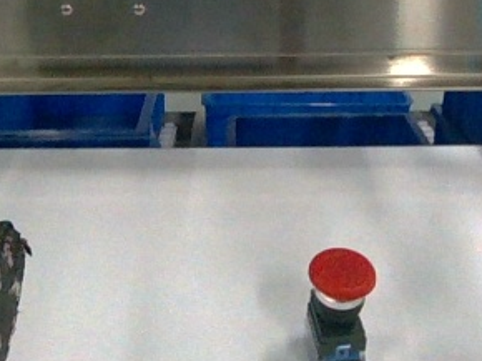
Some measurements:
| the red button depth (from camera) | 0.381m |
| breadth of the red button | 0.037m |
